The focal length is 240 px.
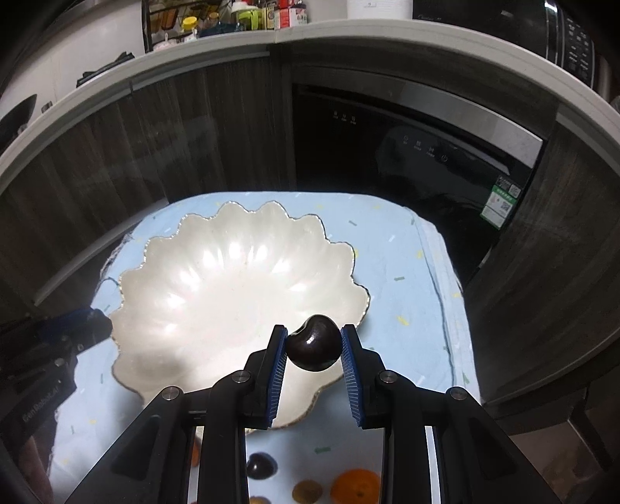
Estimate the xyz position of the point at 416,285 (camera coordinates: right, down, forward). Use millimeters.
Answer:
(134, 23, 289)

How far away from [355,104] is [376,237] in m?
0.297

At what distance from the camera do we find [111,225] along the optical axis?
45.0 cm

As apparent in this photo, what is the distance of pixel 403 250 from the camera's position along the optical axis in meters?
0.325

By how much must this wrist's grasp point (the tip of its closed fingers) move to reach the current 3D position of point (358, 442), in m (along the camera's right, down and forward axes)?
(0.042, 0.129, 0.051)

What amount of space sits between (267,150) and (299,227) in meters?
0.481

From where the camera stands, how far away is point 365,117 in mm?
405

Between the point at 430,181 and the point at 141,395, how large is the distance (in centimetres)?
51.2

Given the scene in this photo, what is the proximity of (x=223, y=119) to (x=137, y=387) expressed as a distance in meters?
0.599

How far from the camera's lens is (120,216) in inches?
18.04

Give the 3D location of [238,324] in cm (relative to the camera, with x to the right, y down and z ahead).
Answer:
(-8.6, 6.4, 26.1)

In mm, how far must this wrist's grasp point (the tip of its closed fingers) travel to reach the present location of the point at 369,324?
150

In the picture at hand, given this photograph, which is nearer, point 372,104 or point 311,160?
point 372,104

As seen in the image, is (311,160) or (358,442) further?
(311,160)

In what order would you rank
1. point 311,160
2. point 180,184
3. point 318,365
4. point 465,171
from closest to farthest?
1. point 318,365
2. point 465,171
3. point 180,184
4. point 311,160

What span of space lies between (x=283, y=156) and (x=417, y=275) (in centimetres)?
58.4

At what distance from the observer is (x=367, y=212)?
0.380 metres

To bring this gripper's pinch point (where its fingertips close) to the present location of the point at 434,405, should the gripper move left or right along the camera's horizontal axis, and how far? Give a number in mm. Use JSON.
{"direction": "right", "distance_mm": 38}

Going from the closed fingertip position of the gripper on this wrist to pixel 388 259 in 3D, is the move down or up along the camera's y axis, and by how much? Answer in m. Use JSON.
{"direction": "up", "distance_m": 0.049}

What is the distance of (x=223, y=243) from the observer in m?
0.310

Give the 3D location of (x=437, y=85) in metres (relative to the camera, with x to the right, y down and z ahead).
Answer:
(0.195, -0.286, 0.250)

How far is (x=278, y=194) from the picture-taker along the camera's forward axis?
424mm

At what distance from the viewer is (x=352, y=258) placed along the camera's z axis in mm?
241

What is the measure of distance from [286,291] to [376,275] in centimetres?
11.8

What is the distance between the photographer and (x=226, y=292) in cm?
28.8

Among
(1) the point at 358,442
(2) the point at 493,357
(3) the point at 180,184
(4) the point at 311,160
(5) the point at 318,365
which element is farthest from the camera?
(4) the point at 311,160
